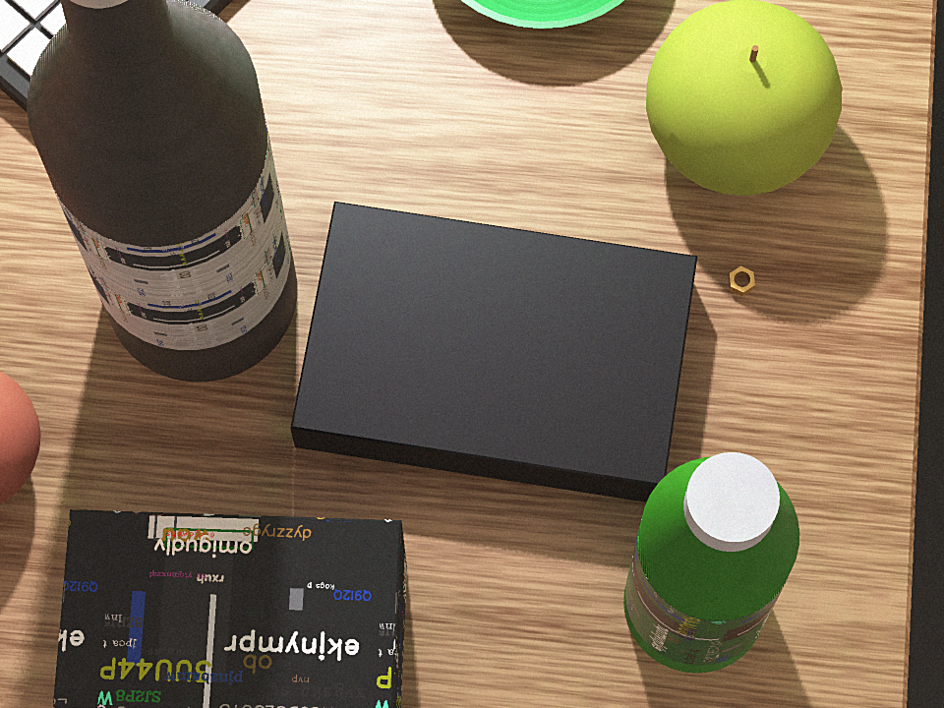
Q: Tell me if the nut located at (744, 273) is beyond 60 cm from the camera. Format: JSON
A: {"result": true}
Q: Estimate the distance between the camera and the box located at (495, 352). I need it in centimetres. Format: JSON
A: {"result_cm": 97.4}
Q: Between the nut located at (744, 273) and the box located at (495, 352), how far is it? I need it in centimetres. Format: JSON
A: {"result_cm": 11.0}
